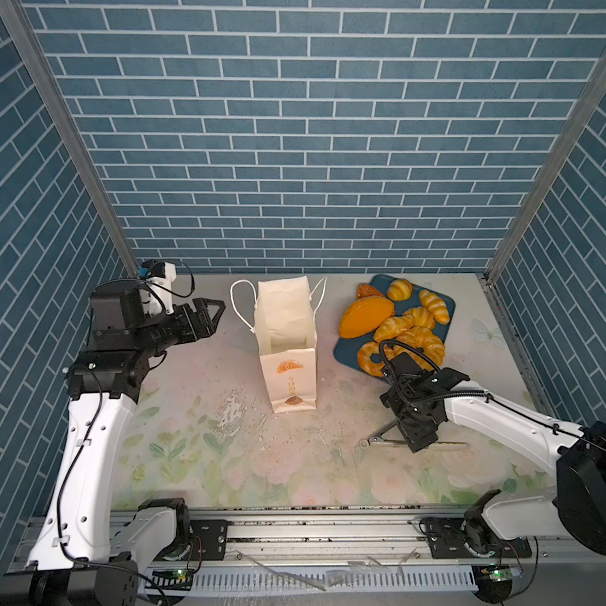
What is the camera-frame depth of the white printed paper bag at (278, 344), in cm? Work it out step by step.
Real size ≈ 34.0 cm
Edges: (278, 276), (278, 413)
Size in pixels = 413 - 276 = 137 px
Focal length ≈ 370 px
Distance = focal length · real size / size in pixels = 370 · 34.0 / 137 = 91.8 cm
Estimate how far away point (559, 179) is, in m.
0.97
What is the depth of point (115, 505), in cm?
80.2
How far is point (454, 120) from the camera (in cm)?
89.8
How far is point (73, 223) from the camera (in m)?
0.95
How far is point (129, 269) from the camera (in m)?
1.23
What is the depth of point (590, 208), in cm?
86.0
